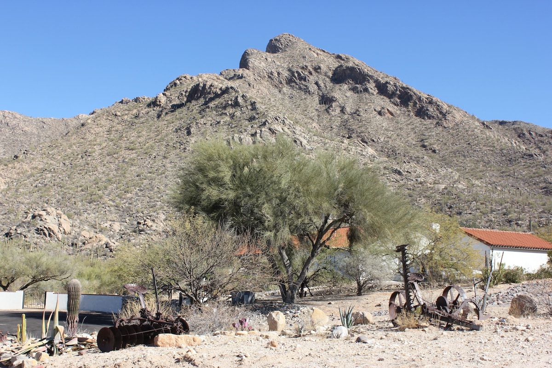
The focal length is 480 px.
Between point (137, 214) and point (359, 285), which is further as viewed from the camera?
point (137, 214)

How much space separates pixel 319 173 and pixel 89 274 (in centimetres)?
2123

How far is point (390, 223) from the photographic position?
21.5 metres

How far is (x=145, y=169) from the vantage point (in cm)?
5150

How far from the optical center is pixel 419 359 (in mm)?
8719

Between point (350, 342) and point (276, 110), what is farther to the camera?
point (276, 110)

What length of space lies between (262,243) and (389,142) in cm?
5116

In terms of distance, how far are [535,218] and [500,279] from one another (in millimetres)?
25900

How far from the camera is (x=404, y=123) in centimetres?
7744

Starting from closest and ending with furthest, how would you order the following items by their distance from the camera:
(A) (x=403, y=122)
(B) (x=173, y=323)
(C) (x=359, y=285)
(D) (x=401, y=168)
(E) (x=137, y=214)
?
(B) (x=173, y=323), (C) (x=359, y=285), (E) (x=137, y=214), (D) (x=401, y=168), (A) (x=403, y=122)

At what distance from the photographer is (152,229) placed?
3878 cm

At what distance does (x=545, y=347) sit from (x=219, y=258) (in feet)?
36.7

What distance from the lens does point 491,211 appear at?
1913 inches

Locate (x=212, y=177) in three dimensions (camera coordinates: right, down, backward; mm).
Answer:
(-2876, -282, -21750)

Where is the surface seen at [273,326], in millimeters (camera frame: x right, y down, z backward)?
(-61, 4167, -14000)

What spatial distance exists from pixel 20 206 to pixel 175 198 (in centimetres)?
2835

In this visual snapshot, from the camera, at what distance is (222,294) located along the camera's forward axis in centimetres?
1812

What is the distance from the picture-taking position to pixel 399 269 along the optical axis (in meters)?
27.1

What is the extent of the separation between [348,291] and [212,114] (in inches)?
1551

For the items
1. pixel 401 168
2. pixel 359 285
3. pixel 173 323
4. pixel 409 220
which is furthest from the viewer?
pixel 401 168

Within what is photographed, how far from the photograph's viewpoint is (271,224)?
2083cm

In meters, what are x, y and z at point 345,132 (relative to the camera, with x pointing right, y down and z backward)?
(10.25, -7.66, -70.81)

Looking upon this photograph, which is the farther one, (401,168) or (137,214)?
(401,168)
